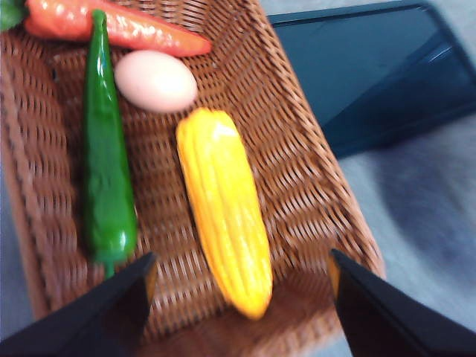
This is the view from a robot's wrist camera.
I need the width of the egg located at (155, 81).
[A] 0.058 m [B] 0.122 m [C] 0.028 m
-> [A]
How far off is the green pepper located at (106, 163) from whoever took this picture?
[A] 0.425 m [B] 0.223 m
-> [B]
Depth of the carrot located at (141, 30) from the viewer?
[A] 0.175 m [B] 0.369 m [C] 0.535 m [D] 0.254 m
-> [D]
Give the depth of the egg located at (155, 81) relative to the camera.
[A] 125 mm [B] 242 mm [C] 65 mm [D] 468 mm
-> [B]
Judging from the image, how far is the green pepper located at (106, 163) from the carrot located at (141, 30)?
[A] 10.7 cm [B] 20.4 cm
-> [A]
